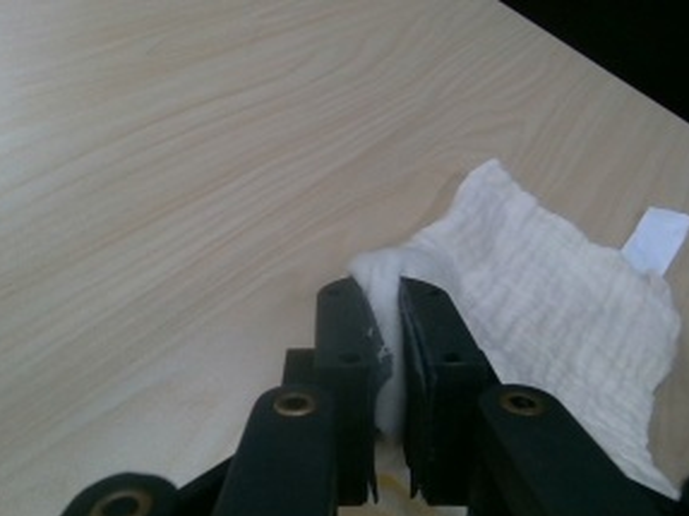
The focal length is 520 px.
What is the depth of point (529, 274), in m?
0.283
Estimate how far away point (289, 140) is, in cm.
29.6
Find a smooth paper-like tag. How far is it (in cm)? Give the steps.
Pixel: (651, 246)
Opposite edges: (637, 225), (677, 251)
Apparent size = sqrt((677 - 637)^2 + (251 - 225)^2) = 48 px
True size ≈ 2.9 cm
Depth = focal length * true size / apparent size = 520 * 2.9 / 48 = 31.4 cm
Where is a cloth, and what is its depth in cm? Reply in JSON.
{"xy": [570, 318], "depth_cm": 27.8}
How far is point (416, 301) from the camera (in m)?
0.098
